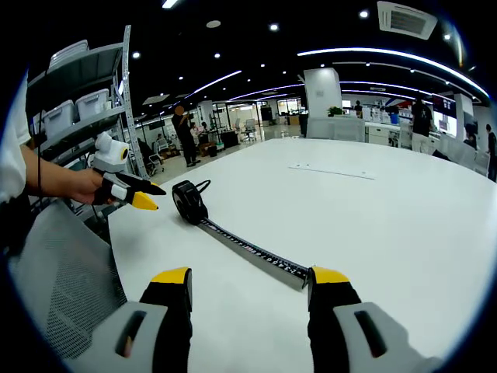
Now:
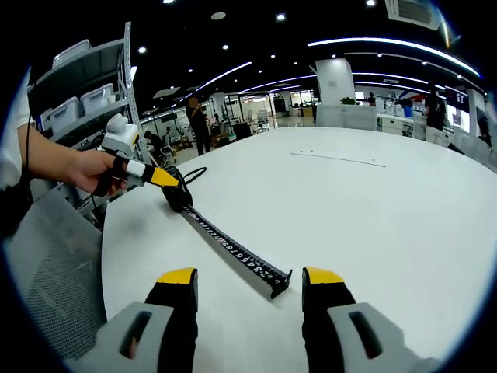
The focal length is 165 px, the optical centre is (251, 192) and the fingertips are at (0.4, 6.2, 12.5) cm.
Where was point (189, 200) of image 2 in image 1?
[204, 213]
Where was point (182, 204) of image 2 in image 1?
[198, 218]
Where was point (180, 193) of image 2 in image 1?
[196, 207]
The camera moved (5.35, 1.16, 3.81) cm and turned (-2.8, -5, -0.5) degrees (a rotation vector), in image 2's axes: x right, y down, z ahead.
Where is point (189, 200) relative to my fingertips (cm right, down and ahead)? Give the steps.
Match in image 1: (204, 213)
Lens distortion: too large to triangulate
Depth by eye ≈ 30.8 cm
Right of the camera ≈ -12.2 cm
Down from the camera ≈ 1.7 cm
Offset = (right, down, depth) - fingertips = (-12.2, 1.7, 30.8) - (0.4, 6.2, 12.5) = (-12.6, -4.5, 18.3) cm
Is that point where the fingertips would close? no
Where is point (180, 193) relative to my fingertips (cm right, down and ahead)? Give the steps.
Match in image 1: (196, 207)
Lens distortion: too large to triangulate
Depth by eye ≈ 29.8 cm
Right of the camera ≈ -13.7 cm
Down from the camera ≈ 0.4 cm
Offset = (right, down, depth) - fingertips = (-13.7, 0.4, 29.8) - (0.4, 6.2, 12.5) = (-14.1, -5.8, 17.3) cm
Is that point where the fingertips would close? no
